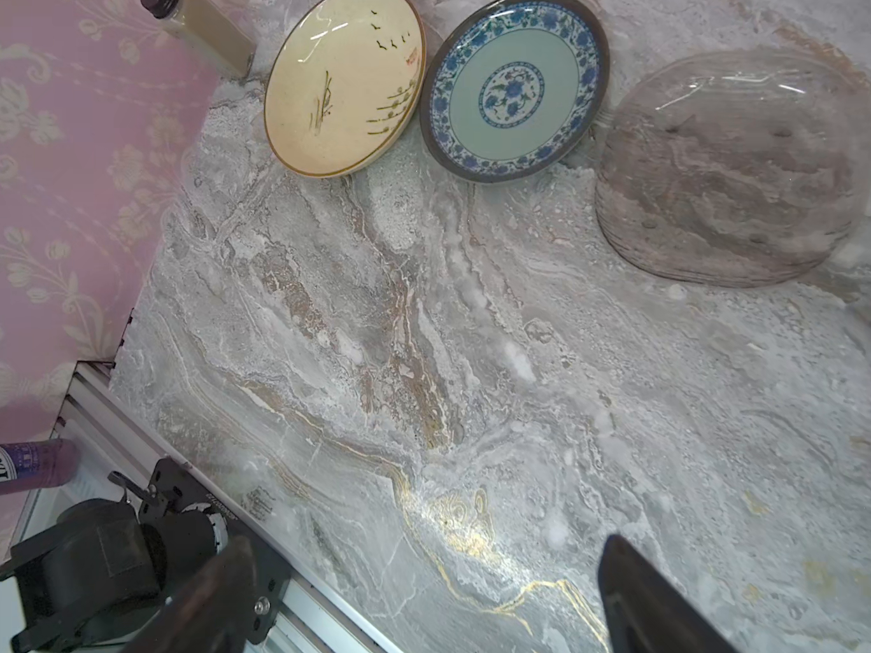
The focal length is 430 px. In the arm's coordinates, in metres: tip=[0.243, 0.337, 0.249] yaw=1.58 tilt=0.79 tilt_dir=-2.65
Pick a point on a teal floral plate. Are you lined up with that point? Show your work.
Teal floral plate: at (516, 83)
Going straight down, the gripper lands at: (561, 460)
Offset right in the picture ≈ -0.013 m
Offset up in the picture ≈ 0.279 m
Picture right, in the arm's axes = (cos(yaw), sin(yaw)) = (cos(1.58), sin(1.58)) = (-0.009, 1.000)
Picture up, in the arm's axes = (-sin(yaw), cos(yaw)) = (-1.000, -0.009)
Move = offset right * picture right + offset up * picture up = -0.013 * (-0.009, 1.000) + 0.279 * (-1.000, -0.009) = (-0.279, -0.016) m
Target = tip + move = (0.243, 0.337) + (-0.279, -0.016) = (-0.036, 0.321) m
Length of the move = sqrt((-0.279)^2 + (-0.016)^2) = 0.279 m
Lined up (within 0.02 m)? 0.279 >= 0.02, so no
